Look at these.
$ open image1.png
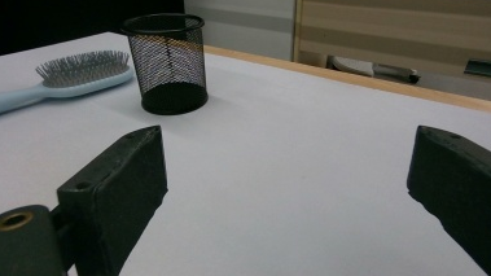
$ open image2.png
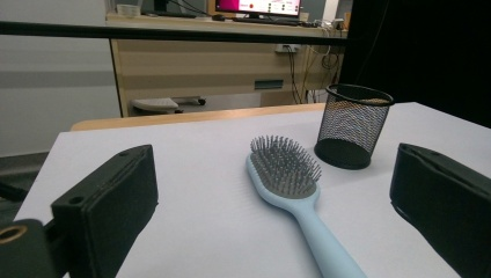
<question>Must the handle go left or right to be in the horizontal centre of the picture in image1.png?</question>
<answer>right</answer>
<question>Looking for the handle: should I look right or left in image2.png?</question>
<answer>right</answer>
